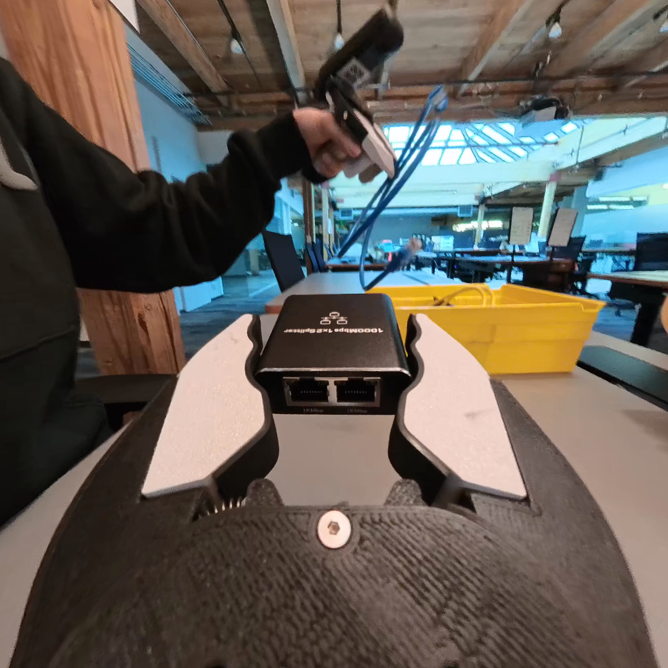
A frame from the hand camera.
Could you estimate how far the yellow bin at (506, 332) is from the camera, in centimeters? 36.8
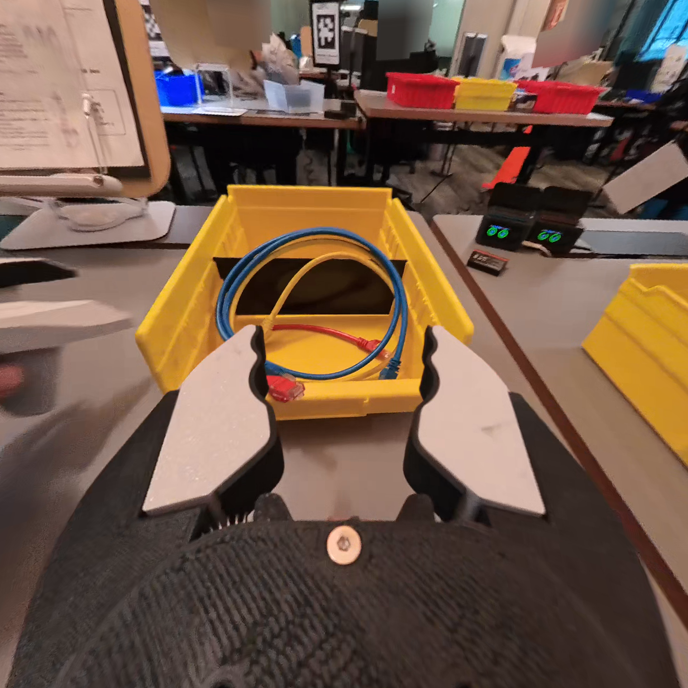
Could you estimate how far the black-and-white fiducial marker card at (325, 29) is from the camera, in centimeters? 182.1
